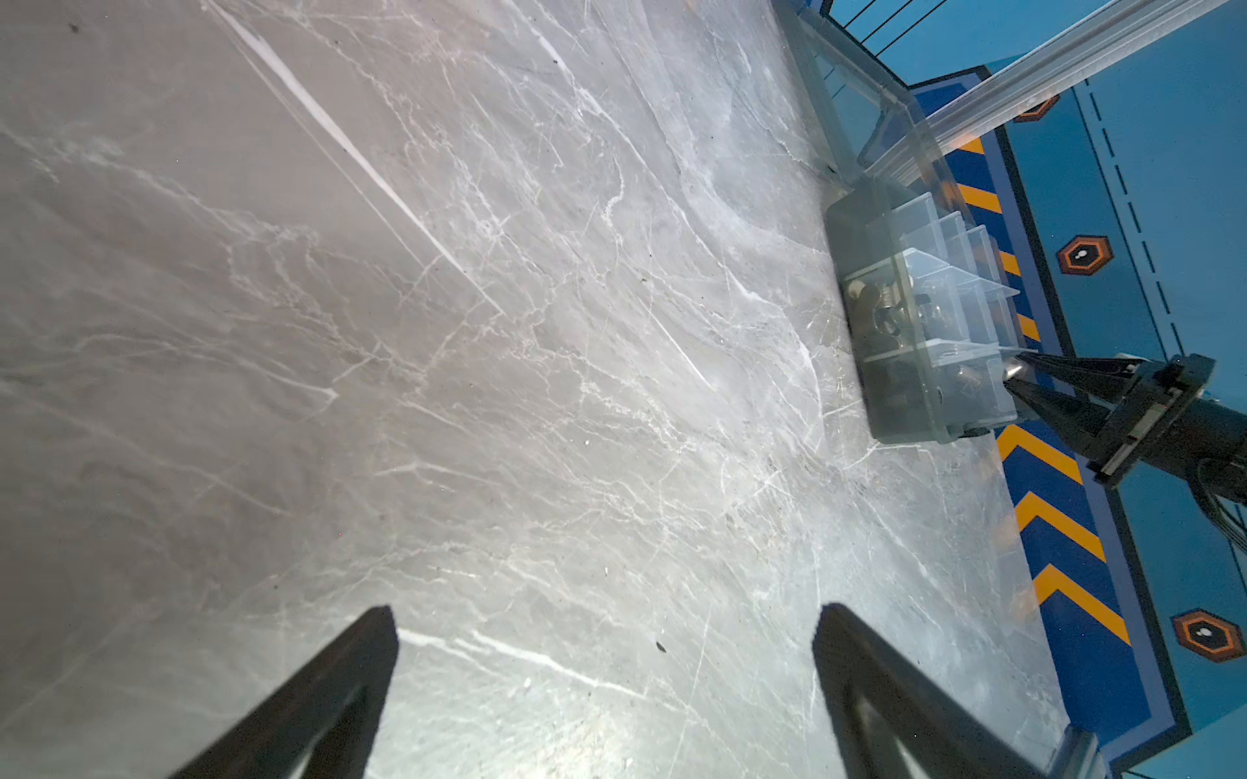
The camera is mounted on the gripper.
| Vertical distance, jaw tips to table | 8.2 cm |
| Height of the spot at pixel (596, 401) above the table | 0.0 cm |
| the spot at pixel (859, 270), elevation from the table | 2.0 cm |
